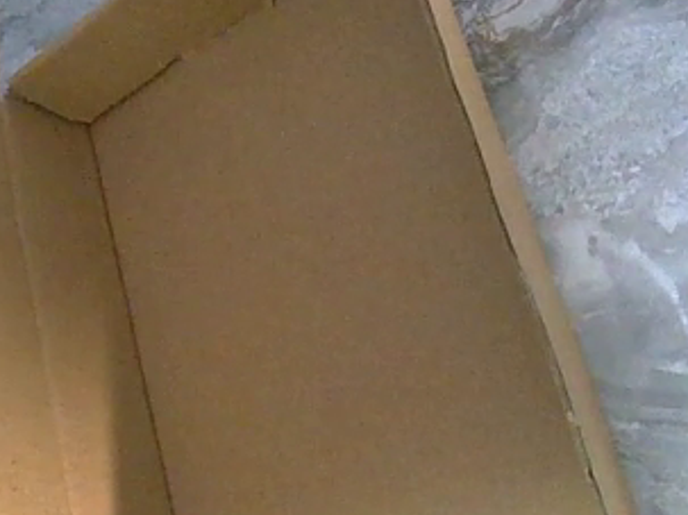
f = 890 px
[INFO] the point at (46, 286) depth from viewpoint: 277 millimetres
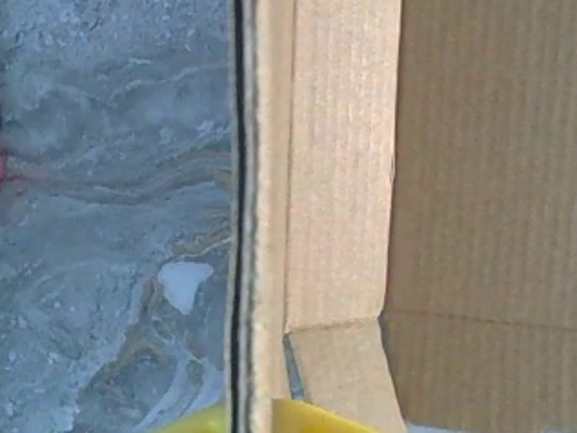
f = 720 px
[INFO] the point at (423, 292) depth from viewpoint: 235 millimetres
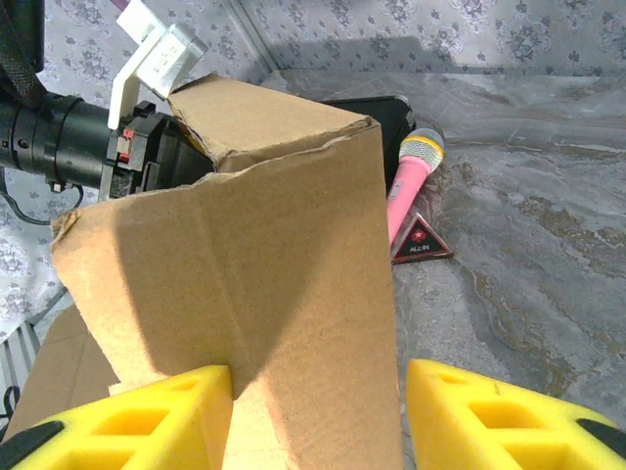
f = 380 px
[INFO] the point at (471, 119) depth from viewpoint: 491 millimetres
